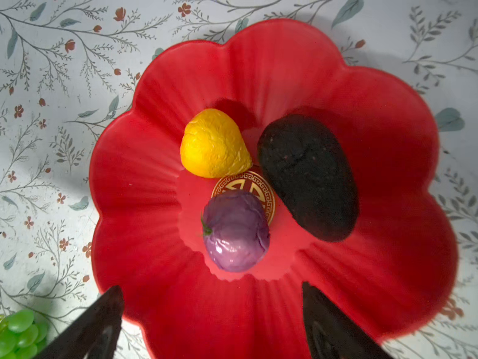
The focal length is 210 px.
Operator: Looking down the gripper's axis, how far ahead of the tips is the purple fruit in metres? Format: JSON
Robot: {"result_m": 0.048}
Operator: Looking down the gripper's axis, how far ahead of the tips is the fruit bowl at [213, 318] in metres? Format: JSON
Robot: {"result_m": 0.045}
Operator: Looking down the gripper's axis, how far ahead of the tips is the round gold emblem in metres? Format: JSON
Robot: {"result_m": 0.110}
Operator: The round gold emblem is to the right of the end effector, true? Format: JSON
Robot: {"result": true}
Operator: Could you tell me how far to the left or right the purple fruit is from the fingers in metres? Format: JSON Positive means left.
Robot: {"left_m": -0.016}
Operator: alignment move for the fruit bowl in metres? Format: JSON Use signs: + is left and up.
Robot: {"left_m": -0.001, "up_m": -0.089}
